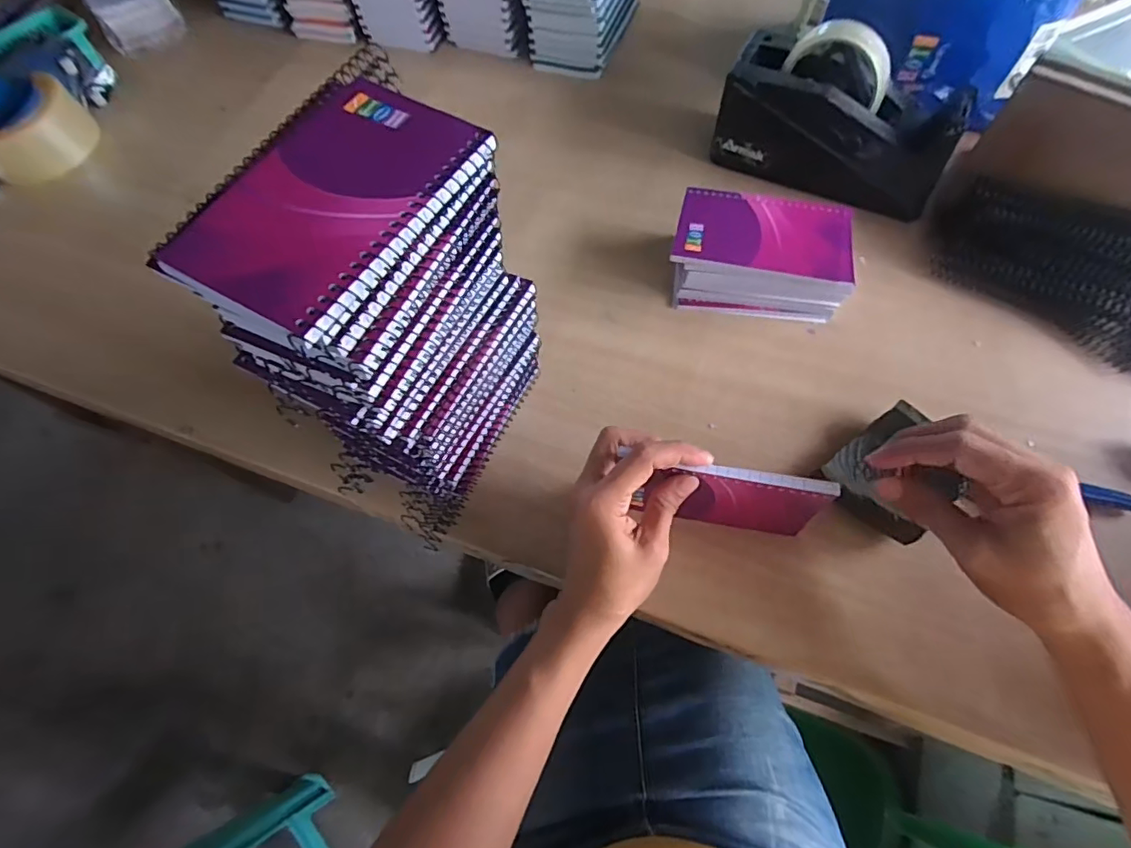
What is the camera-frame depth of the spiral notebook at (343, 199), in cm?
23.3
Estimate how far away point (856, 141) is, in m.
0.443
